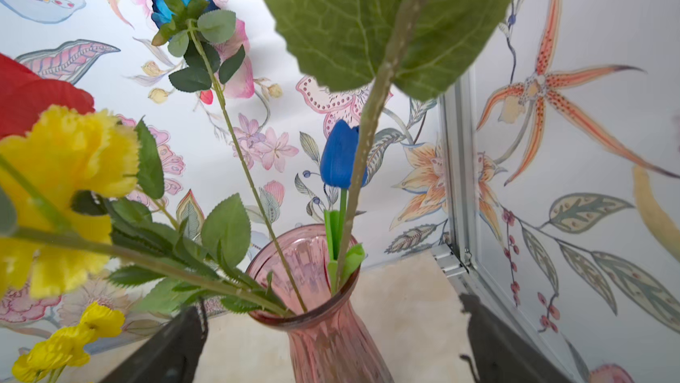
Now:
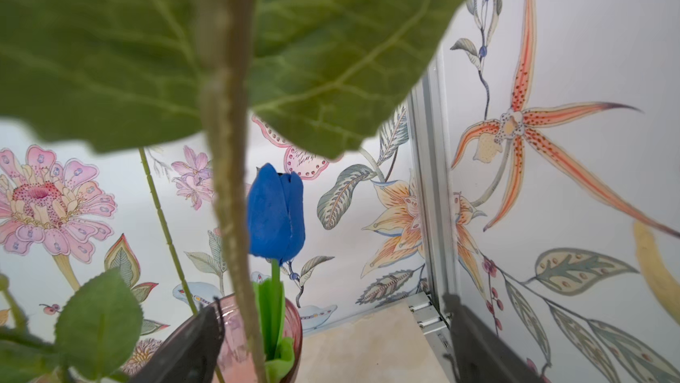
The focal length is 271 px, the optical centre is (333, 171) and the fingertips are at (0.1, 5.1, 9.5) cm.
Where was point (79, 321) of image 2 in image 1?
[213, 230]
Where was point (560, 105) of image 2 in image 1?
[578, 68]
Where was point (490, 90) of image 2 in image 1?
[517, 56]
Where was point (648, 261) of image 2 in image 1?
[642, 197]
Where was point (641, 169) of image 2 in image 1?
[642, 121]
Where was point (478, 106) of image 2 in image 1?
[505, 71]
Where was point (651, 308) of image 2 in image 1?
[642, 235]
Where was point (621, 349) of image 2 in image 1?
[617, 272]
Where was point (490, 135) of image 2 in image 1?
[514, 97]
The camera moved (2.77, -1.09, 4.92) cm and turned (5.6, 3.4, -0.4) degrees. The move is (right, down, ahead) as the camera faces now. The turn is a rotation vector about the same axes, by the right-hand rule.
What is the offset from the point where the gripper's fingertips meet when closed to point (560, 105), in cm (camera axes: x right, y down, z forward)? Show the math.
In image 1: (578, 68)
Lens distortion: small, but non-square pixels can throw off triangulation
Depth by eye ≈ 19.9 cm
Right of the camera ≈ 16.7 cm
Down from the camera ≈ -4.4 cm
From the fingertips = (right, down, depth) − fingertips = (16.7, -4.4, 19.9) − (0.1, 5.1, 9.5) = (16.6, -9.5, 10.4) cm
Would closing now pinch that exact spot? no
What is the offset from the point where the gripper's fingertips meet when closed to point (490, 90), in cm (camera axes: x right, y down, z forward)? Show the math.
In image 1: (517, 56)
Lens distortion: small
Corrected for the turn = (517, 56) rotated by (-5.6, -3.4, 0.4) degrees = (489, 91)
Disparity in x = 489 − 490 = -1 px, too small to triangulate
Depth by eye ≈ 26.2 cm
Right of the camera ≈ 15.2 cm
Down from the camera ≈ -7.2 cm
From the fingertips = (right, down, depth) − fingertips = (15.2, -7.2, 26.2) − (0.1, 5.1, 9.5) = (15.1, -12.3, 16.7) cm
Would closing now pinch that exact spot? no
